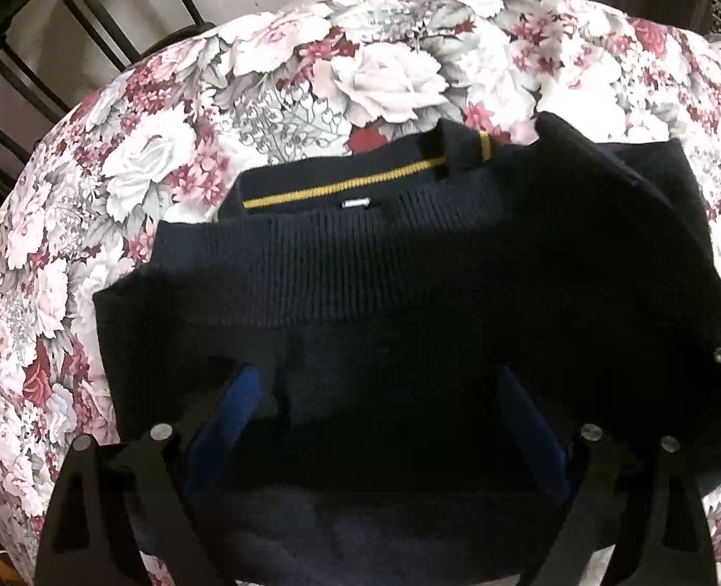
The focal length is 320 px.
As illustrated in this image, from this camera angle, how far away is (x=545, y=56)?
14.5 centimetres

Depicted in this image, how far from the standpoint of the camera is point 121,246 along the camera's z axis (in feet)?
0.614

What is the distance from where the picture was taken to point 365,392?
0.128 metres

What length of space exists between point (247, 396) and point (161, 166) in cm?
19.3

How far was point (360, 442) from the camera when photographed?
0.121m

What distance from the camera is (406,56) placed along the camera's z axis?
166 mm

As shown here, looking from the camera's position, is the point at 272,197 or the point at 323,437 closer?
the point at 323,437

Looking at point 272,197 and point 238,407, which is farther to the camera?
point 272,197

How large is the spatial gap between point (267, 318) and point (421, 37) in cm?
21.0

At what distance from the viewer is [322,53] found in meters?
0.177

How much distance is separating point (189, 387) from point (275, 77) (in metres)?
0.206

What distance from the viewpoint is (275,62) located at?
0.601 feet

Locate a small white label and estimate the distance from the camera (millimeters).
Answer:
(355, 204), 163 millimeters

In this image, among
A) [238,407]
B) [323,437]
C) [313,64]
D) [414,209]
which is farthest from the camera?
[313,64]

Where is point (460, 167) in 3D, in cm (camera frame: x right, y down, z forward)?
(5.2, -6.5, 14.9)

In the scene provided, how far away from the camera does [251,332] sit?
0.145m

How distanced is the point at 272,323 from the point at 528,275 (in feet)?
0.392

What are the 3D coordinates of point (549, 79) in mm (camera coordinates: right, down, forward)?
(124, -142, 147)
